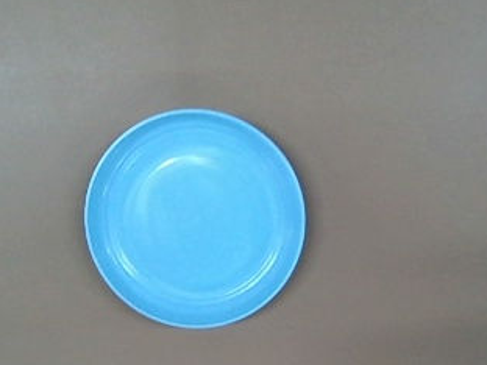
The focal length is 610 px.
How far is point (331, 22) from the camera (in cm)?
52.7
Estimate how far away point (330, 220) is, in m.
0.564
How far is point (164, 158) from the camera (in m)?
0.547
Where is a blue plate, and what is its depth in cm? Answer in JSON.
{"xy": [194, 200], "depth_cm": 55.6}
